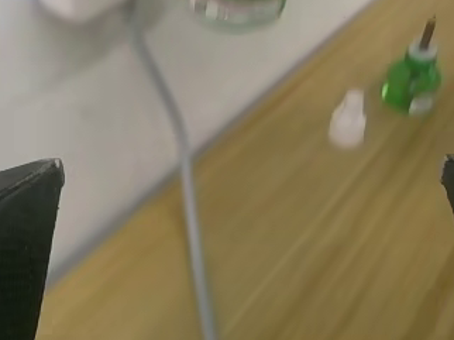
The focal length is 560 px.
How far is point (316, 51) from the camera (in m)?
0.509
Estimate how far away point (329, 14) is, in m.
0.502
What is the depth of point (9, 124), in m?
0.265
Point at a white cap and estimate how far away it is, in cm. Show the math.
Location: (347, 119)
Edges: (347, 92), (347, 148)
Span in the image = 148 - 92 = 56 px
Real span ~ 4.3 cm
Depth = focal length * real span / span in the image = 560 * 4.3 / 56 = 43.0 cm
